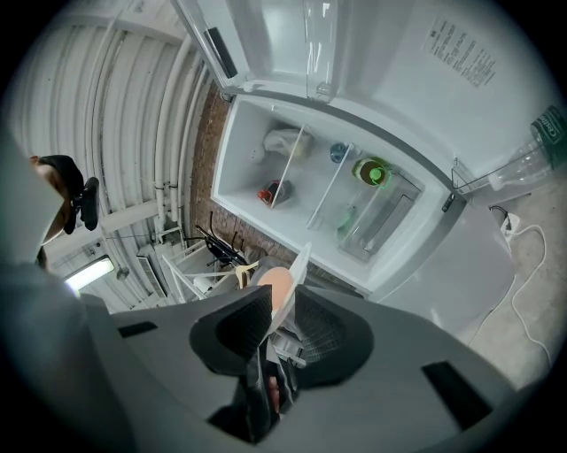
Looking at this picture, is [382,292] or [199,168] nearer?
[382,292]

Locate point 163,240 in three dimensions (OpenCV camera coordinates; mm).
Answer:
(-1619, 218, 1428)

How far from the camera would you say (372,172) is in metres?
0.37

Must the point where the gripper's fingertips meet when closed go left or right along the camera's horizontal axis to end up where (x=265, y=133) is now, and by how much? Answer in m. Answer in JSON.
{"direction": "left", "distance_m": 0.082}

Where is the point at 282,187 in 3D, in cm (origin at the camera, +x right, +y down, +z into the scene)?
(-0.9, -18.6, 65.6)

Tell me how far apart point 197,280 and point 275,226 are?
3.305 feet

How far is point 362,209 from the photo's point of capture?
24.24 inches

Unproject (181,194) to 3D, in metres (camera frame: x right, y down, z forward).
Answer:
(-1.174, -0.341, 1.287)

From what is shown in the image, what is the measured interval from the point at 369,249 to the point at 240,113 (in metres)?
0.72

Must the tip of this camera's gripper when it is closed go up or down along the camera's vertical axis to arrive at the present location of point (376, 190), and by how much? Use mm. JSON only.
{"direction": "up", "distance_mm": 171}

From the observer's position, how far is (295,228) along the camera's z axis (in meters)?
0.57

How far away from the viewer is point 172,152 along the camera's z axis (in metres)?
0.96

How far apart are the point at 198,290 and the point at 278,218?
86.5 cm

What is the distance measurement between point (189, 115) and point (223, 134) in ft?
3.24

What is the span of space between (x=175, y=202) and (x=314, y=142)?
5.060 ft

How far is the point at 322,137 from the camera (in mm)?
555

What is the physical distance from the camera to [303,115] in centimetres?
34.3

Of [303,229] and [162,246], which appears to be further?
[162,246]

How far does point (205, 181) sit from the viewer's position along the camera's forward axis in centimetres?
126.6

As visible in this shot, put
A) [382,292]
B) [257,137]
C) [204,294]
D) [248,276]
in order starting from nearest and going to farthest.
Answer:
[382,292] < [257,137] < [248,276] < [204,294]

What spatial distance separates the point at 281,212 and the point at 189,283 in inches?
36.18

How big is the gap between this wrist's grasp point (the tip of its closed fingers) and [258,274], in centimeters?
69.4

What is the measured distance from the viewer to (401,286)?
11.43 inches

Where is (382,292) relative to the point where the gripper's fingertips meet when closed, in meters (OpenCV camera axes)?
(0.336, 0.176, 0.251)

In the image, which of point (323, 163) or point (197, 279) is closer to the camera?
point (323, 163)

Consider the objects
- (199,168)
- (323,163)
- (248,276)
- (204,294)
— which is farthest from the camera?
(199,168)

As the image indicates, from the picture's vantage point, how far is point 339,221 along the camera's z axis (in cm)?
68.7
